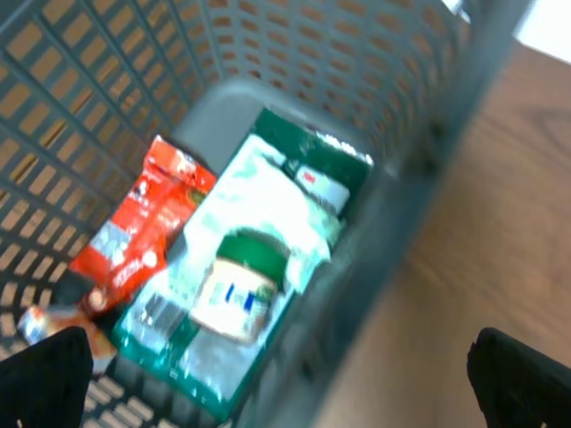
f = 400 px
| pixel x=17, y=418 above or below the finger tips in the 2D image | Below. |
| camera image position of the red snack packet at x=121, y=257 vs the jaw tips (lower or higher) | Higher. |
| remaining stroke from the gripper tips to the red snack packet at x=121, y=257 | 10.2 in. |
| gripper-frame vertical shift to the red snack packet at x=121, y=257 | 5.6 in down. |
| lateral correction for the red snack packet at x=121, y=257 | 6.1 in left. |
